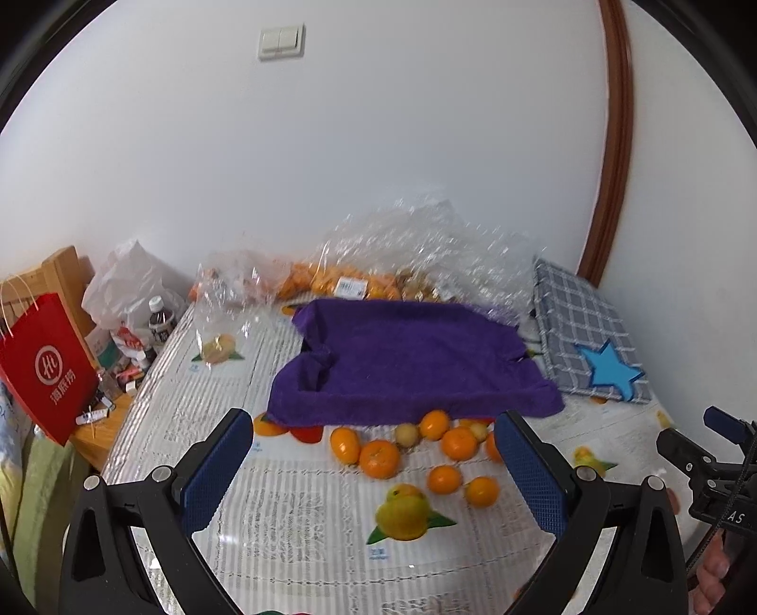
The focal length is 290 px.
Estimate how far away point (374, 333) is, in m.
0.460
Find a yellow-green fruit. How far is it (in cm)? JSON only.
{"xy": [403, 515], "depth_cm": 23.5}
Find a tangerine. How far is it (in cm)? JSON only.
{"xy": [458, 443], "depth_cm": 28.3}
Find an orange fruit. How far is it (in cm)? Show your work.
Pixel: (379, 455)
Edges: (358, 459), (400, 459)
Size in pixels = 400 − 358 = 42 px
Real size ≈ 4.0 cm
Depth = focal length × real size / size in pixels = 290 × 4.0 / 42 = 27.6 cm
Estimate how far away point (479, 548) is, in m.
0.204
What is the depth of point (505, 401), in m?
0.331
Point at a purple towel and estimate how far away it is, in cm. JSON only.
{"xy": [377, 362], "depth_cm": 40.7}
